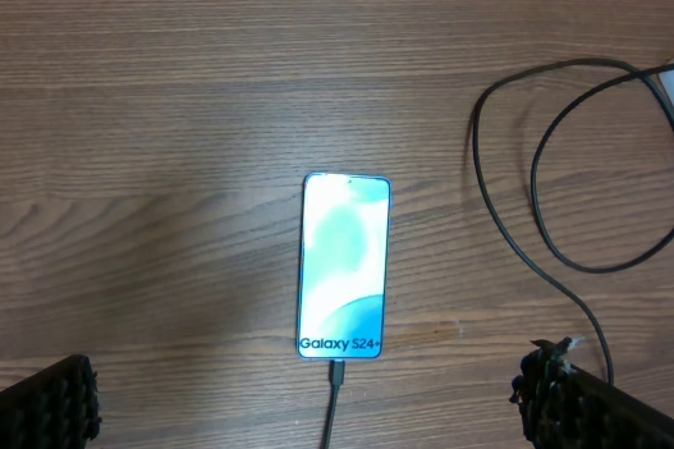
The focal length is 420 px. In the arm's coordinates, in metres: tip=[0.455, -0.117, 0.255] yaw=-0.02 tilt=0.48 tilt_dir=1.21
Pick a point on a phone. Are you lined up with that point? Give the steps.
Phone: pixel (348, 200)
Where the gripper would land: (242, 268)
Gap right in the image ≈ 0.088 m
Gap up in the image ≈ 0.059 m
Image right, in the arm's axes = (cos(yaw), sin(yaw)) = (cos(-0.02), sin(-0.02)) = (1.000, -0.020)
Image up, in the arm's axes = (-sin(yaw), cos(yaw)) = (0.020, 1.000)
Move = gap right × image right + gap up × image up = 0.088 × (1.000, -0.020) + 0.059 × (0.020, 1.000) = (0.089, 0.057) m
Goal = tip + move = (0.455, -0.117) + (0.089, 0.057) = (0.544, -0.060) m
Distance to move = √(0.089² + 0.057²) = 0.106 m
Lined up (within 0.02 m)? 0.106 ≥ 0.02, so no
